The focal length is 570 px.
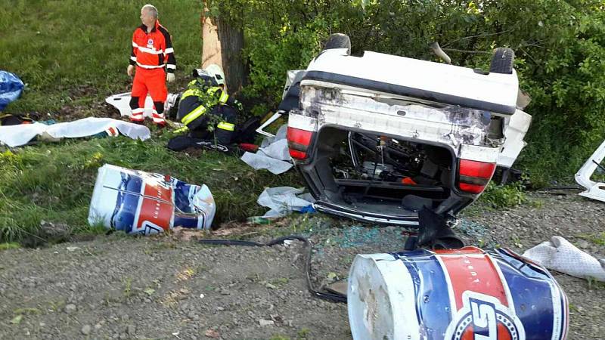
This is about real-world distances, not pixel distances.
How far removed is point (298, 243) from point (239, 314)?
3.13 ft

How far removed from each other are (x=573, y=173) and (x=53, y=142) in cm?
595

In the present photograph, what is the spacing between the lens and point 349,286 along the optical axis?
111 inches

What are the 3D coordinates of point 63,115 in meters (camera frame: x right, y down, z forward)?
(-3.22, -0.74, 7.74)

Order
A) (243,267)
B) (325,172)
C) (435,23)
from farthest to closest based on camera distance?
(435,23)
(325,172)
(243,267)

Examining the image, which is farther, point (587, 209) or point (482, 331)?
point (587, 209)

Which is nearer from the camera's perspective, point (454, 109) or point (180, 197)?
point (454, 109)

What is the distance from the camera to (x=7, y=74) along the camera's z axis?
7.95 meters

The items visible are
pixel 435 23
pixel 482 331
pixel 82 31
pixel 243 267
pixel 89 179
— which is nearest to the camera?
pixel 482 331

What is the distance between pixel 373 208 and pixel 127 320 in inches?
82.3

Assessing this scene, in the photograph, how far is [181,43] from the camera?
10055 mm

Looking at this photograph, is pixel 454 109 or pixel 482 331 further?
pixel 454 109

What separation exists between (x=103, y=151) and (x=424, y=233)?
11.8ft

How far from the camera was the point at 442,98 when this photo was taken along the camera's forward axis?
366cm

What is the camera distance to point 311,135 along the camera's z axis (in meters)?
3.94

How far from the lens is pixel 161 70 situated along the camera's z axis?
775cm

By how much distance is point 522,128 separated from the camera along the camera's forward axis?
5500 millimetres

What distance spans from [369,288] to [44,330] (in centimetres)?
168

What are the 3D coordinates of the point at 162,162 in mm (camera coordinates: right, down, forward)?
(-1420, -73, 5809)

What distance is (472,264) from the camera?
2.54 meters

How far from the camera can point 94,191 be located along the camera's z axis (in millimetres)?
4301

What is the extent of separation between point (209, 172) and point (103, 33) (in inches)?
230

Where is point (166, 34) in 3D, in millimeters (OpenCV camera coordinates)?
(-1855, -1855, 7840)
